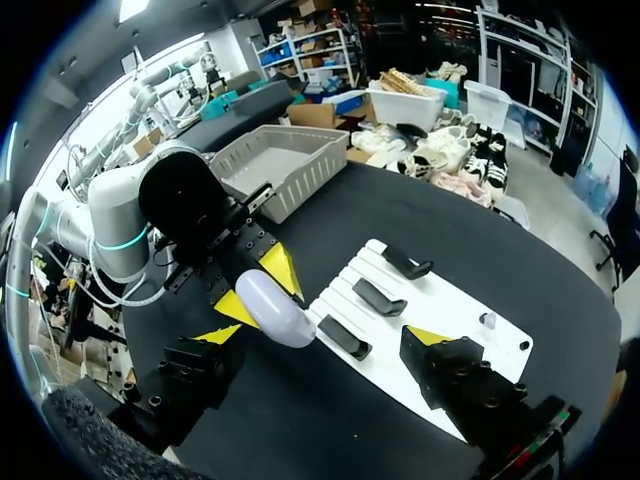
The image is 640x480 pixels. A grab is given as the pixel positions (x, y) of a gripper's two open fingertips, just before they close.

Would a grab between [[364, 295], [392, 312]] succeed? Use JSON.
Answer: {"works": false, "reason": "too_narrow"}

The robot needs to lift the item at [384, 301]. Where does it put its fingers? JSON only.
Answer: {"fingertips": [[367, 317], [387, 291]]}

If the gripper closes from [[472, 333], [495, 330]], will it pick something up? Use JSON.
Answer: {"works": true}

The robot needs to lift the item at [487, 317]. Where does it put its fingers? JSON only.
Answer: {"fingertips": [[463, 328], [500, 316]]}

